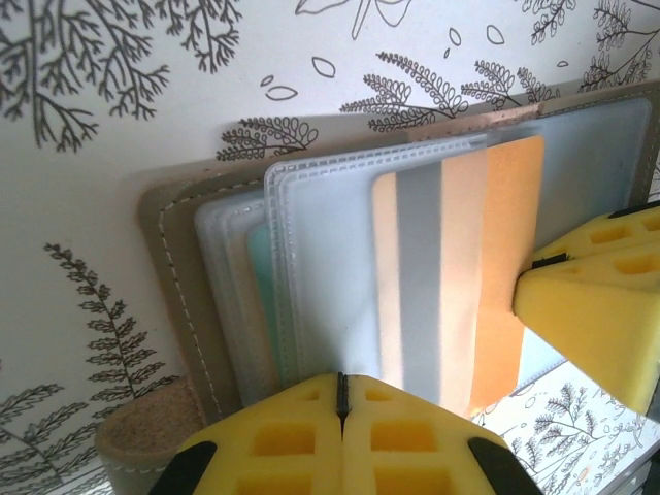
The orange-tan credit card seen at (505, 259) is how far from the teal card seen at (263, 299)?
Options: 2.8 in | 1.3 in
2.8 in

Range to the spot at pixel (408, 330)?
Options: 8.3 in | 3.9 in
3.9 in

Check whether the distance from the camera to the orange-tan credit card seen at (505, 259) is below 2 in.
Options: Yes | No
No

Depth reading at the spot at pixel (351, 111)?
Options: 5.0 in | 7.5 in | 3.3 in | 11.2 in
3.3 in

What's the camera depth reading for the spot at pixel (77, 96)?
Options: 0.5 in | 5.1 in | 2.4 in | 1.1 in
2.4 in

Estimate the distance between the camera and the teal card seen at (263, 299).
Options: 3.1 in | 5.0 in | 8.2 in
3.1 in

How far back from the lens is the spot at pixel (237, 177)?
Options: 13.4 in | 6.3 in | 3.0 in | 1.4 in
3.0 in

